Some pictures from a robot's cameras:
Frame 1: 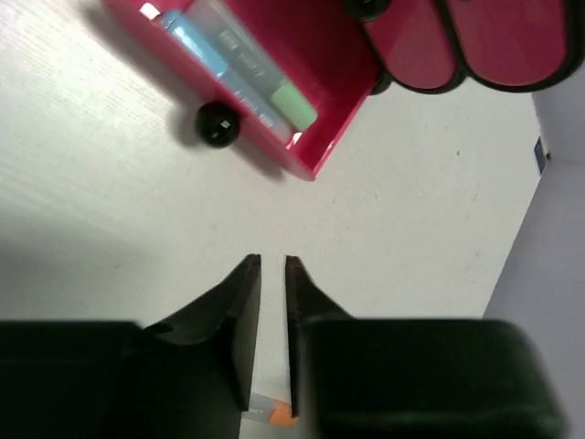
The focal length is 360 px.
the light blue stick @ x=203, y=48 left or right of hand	Left
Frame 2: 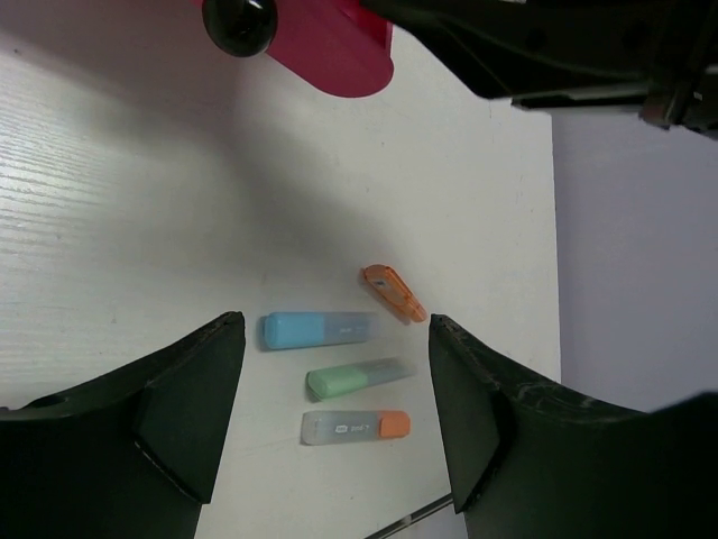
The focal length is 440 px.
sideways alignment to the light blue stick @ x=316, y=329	1.9 centimetres to the left
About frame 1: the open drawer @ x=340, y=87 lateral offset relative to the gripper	5.0 centimetres to the right
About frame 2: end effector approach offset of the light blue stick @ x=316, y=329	8.4 centimetres
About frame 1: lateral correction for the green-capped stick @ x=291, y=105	0.8 centimetres to the right
